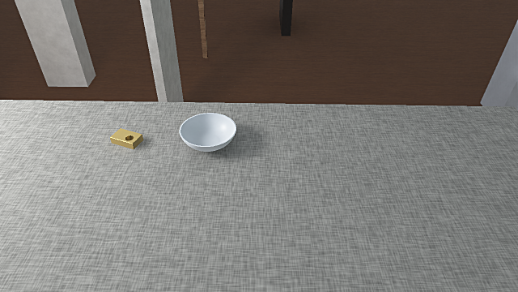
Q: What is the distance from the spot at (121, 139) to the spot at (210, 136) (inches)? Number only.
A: 8.6
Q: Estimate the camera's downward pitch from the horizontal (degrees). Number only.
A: 39
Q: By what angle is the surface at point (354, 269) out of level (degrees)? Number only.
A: 0
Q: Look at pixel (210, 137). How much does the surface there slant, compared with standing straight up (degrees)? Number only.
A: 90
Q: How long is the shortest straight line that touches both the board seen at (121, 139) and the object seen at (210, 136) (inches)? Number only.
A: 3.9
